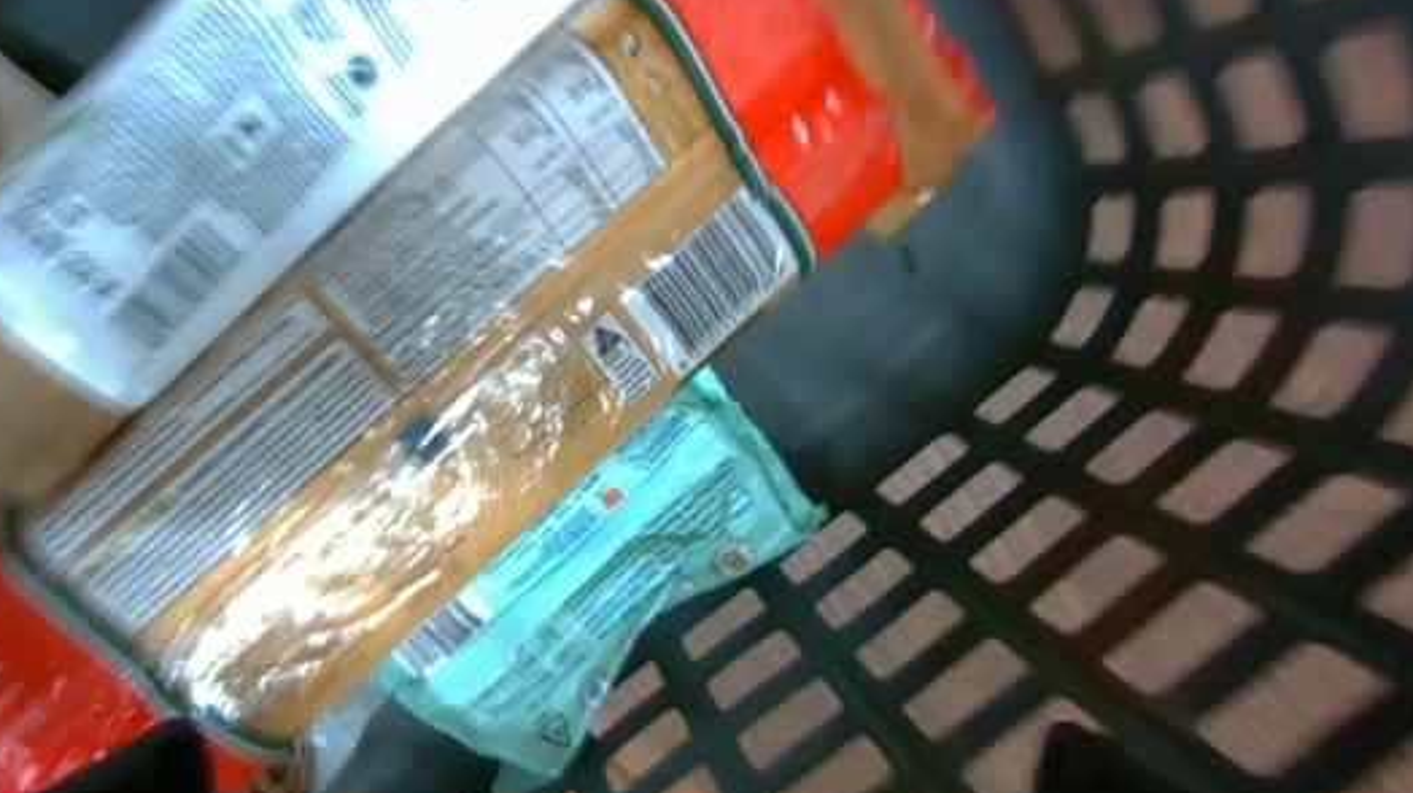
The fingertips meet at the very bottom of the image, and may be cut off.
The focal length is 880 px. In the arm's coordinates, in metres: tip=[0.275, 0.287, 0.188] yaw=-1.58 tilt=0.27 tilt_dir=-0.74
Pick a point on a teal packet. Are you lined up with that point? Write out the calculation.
Teal packet: pixel (688, 511)
Spot straight below the gripper: (517, 469)
Offset right in the image ≈ 0.049 m
Offset up in the image ≈ -0.020 m
Image right, in the arm's axes = (cos(yaw), sin(yaw)) = (cos(-1.58), sin(-1.58)) = (-0.009, -1.000)
Image up, in the arm's axes = (-sin(yaw), cos(yaw)) = (1.000, -0.009)
Move = offset right × image right + offset up × image up = 0.049 × (-0.009, -1.000) + (-0.020) × (1.000, -0.009) = (-0.020, -0.049) m
Goal = tip + move = (0.275, 0.287) + (-0.020, -0.049) = (0.255, 0.238) m
Length of the move = √((-0.020)² + (-0.049)²) = 0.053 m
Lined up (within 0.02 m)? 0.053 ≥ 0.02, so no
